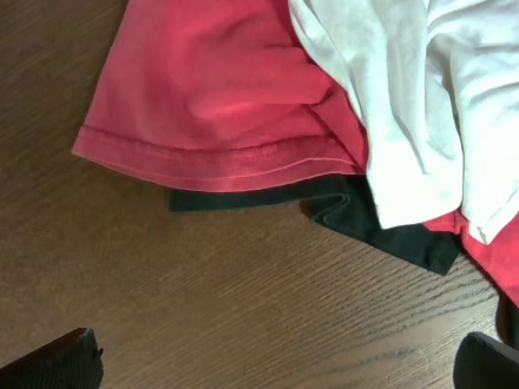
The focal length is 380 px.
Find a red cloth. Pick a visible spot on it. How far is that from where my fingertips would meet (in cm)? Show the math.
Where the fingertips would meet: at (276, 351), depth ≈ 9.5 cm
Red cloth: at (222, 117), depth ≈ 19.6 cm
Forward = object depth − fingertip depth = 19.6 − 9.5 = 10.1 cm
Right of the fingertips ≈ -2.8 cm
Down from the fingertips ≈ -8.3 cm
Distance = √(forward² + right² + down²) = √(10.1² + (-2.8)² + (-8.3)²) = 13.4 cm
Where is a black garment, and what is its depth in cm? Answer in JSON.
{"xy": [336, 196], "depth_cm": 19.3}
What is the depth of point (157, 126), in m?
0.200
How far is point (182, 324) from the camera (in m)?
0.210
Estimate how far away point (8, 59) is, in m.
0.202
